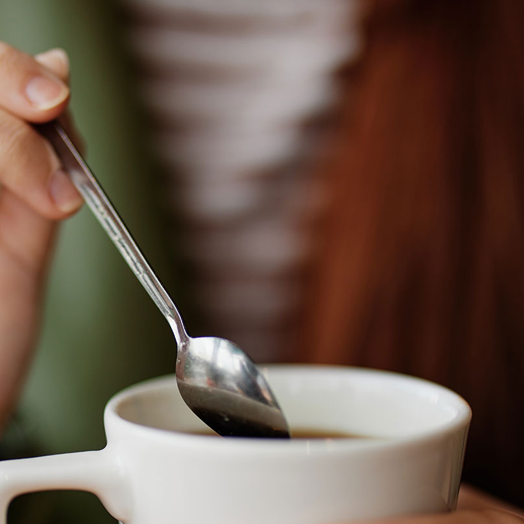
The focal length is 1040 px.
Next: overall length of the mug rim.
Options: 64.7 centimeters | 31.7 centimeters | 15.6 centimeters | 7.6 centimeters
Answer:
7.6 centimeters
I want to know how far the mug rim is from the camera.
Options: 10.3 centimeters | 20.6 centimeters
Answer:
20.6 centimeters
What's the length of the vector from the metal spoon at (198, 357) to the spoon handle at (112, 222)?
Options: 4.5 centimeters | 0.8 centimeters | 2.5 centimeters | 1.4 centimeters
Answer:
4.5 centimeters
